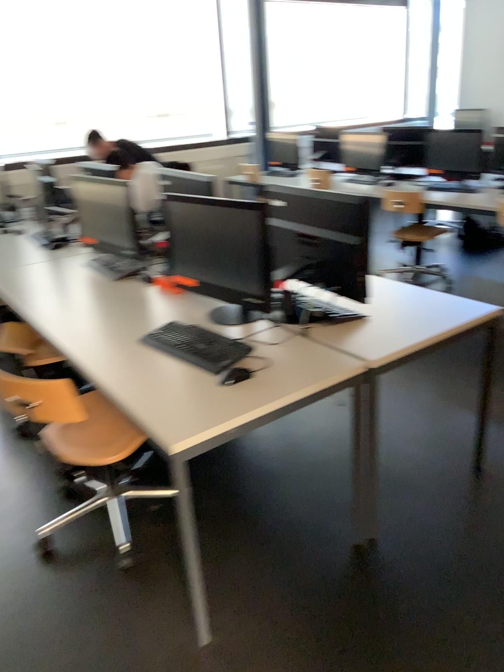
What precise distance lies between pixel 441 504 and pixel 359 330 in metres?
0.79

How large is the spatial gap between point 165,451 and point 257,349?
1.95ft

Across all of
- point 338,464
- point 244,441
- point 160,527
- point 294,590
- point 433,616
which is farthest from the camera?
point 244,441

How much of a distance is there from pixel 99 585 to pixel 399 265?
3.73 meters

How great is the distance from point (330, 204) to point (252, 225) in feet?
1.02

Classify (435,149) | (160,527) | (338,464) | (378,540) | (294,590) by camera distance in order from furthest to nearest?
(435,149), (338,464), (160,527), (378,540), (294,590)

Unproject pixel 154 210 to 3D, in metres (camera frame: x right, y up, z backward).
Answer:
(-0.39, 0.48, -2.27)

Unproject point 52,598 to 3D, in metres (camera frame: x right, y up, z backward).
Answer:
(-0.67, -0.91, -1.89)

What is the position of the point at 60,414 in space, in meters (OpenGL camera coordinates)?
(-0.74, -0.33, -2.17)

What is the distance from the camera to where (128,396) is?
1.66 m

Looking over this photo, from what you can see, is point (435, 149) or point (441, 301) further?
point (435, 149)

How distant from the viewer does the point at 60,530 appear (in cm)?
215

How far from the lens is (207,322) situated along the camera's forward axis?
2158 mm

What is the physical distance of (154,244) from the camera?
88.5 inches

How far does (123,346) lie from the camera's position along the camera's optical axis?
201 centimetres

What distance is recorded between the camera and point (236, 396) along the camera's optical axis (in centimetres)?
163

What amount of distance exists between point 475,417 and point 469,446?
24 cm

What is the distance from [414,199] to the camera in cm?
435

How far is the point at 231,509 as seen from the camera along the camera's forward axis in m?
2.25

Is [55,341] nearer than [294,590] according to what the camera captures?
No

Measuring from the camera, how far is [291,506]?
2234mm

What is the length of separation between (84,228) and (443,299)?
1.87 meters

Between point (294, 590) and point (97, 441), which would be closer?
point (294, 590)
